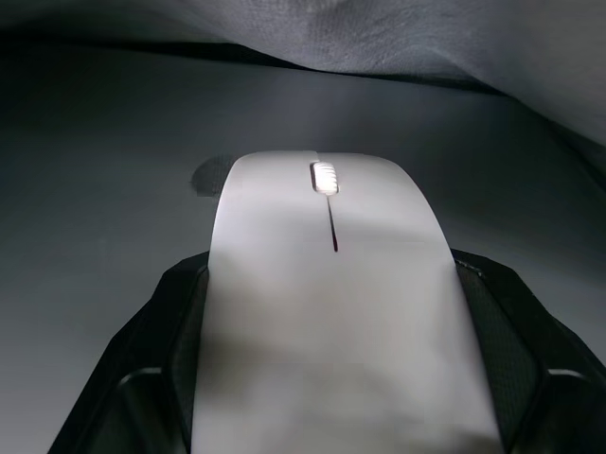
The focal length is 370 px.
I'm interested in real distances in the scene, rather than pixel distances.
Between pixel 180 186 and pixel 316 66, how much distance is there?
0.371 ft

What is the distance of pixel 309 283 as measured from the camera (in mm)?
79

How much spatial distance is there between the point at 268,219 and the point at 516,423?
6.4 centimetres

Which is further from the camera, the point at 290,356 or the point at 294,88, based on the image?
the point at 294,88

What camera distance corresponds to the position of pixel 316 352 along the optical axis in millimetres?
71

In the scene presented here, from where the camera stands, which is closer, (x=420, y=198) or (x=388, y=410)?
(x=388, y=410)

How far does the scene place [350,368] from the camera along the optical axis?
0.070 metres

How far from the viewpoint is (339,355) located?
0.071m

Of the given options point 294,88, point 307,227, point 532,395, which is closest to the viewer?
point 532,395

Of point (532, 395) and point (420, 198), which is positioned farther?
point (420, 198)

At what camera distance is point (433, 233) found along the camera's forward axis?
9.1 cm

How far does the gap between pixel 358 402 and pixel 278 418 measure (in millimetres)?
15

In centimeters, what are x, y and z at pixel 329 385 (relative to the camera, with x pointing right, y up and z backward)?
(0.5, -2.9, -6.8)

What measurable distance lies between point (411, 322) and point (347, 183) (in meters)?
0.042

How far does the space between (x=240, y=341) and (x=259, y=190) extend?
0.136 ft

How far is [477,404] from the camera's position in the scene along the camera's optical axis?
2.71 inches

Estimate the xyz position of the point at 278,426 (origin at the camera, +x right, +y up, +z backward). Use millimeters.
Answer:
(-4, -34, -64)

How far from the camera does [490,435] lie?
0.066 m

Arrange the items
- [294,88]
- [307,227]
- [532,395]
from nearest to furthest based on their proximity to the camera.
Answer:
[532,395], [307,227], [294,88]

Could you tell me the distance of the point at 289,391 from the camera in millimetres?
67

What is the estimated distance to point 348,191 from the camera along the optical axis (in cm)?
9.9

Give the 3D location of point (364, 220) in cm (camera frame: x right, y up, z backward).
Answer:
(1.5, 0.1, -9.2)
